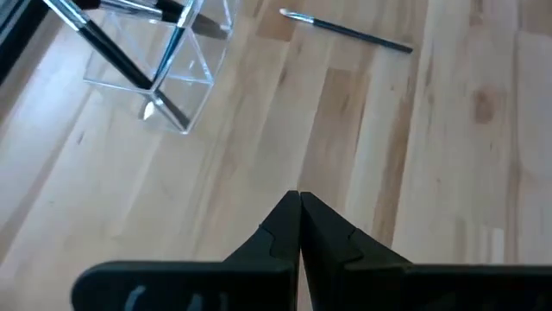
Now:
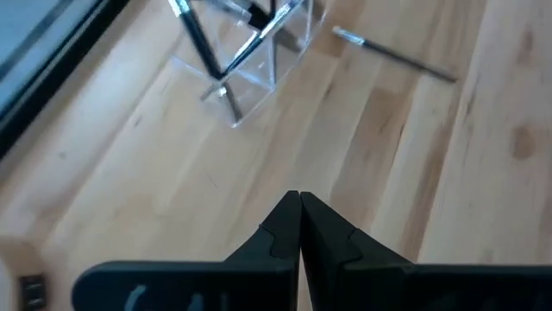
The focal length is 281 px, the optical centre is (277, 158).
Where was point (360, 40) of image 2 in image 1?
[310, 20]
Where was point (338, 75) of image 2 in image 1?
[290, 60]
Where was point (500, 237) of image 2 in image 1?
[470, 207]
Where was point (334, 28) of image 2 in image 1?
[281, 11]
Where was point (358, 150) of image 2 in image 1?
[319, 138]
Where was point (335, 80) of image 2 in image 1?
[287, 66]
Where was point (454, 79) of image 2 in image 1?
[410, 50]
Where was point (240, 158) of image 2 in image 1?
[196, 163]
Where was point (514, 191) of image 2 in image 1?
[479, 159]
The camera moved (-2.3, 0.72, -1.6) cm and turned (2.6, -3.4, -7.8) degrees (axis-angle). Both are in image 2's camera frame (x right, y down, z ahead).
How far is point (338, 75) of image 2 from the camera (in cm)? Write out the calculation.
In image 1: (290, 60)
Lens distortion: small
Corrected for the turn = (290, 60) rotated by (-2.6, 3.4, 7.8) degrees = (319, 77)
Shift in x = 319 - 338 = -19 px
Pixels from centre = 319 - 277 = 42 px
Depth = (focal length * move right - pixels from centre * move ahead) / shift = (281 * (-2.3) - 42 * (-1.6)) / (-19) = (-646.3 - (-67.2)) / (-19) = -579.1 / (-19) = 30.5 cm
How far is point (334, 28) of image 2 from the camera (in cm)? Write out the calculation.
In image 1: (281, 11)
Lens distortion: small
Corrected for the turn = (281, 11) rotated by (-2.6, 3.4, 7.8) degrees = (316, 29)
Shift in x = 316 - 334 = -18 px
Pixels from centre = 316 - 277 = 39 px
Depth = (focal length * move right - pixels from centre * move ahead) / shift = (281 * (-2.3) - 39 * (-1.6)) / (-18) = (-646.3 - (-62.4)) / (-18) = -583.9 / (-18) = 32.4 cm
